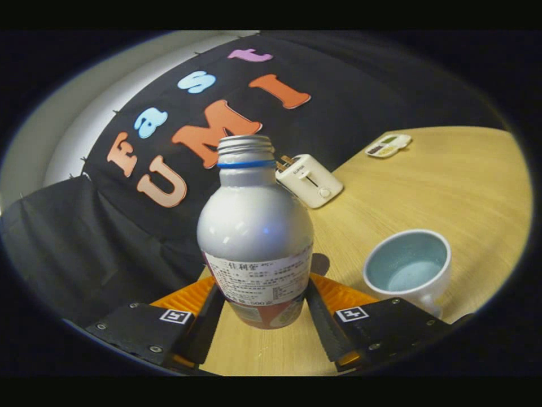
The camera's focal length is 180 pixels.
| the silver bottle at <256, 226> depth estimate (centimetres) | 8 |
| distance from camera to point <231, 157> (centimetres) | 9 |
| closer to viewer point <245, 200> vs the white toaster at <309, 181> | point <245, 200> |
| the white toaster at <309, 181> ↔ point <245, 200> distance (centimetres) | 38 |
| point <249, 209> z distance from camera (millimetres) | 85 |
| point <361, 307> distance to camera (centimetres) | 7 |
